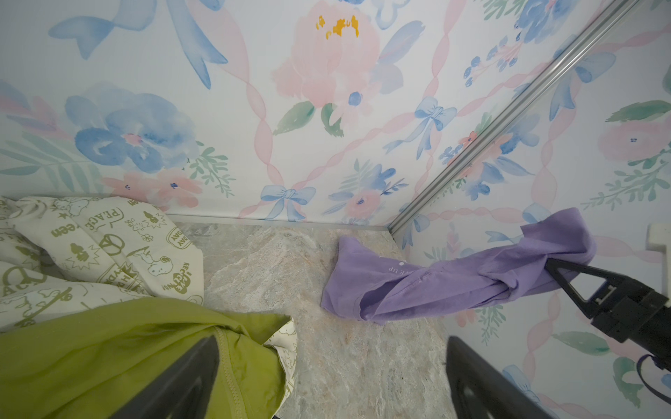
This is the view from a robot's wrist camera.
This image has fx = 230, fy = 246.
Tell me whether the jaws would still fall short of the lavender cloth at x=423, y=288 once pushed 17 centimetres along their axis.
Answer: Yes
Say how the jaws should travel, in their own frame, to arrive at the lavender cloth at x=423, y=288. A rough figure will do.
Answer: Right: 0.17 metres, then down: 0.21 metres, then forward: 0.25 metres
